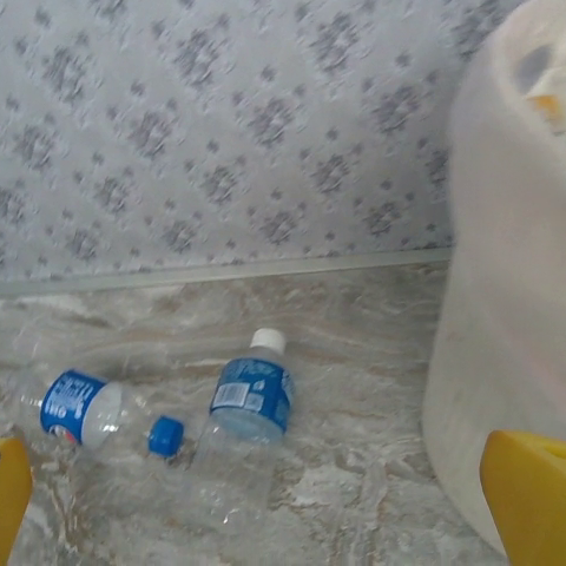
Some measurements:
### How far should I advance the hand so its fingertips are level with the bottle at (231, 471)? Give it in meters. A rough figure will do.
0.21

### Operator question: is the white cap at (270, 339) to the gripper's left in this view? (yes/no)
no

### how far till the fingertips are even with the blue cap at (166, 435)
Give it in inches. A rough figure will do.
8

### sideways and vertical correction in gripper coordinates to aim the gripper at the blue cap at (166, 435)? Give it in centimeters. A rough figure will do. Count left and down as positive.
7, 20

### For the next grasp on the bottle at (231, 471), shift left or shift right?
left

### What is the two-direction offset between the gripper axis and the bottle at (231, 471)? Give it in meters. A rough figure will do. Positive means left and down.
0.02, 0.23

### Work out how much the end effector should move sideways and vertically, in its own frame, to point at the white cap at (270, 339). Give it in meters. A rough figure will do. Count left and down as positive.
-0.02, 0.15

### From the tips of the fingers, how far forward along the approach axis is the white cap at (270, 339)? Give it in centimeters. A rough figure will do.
28

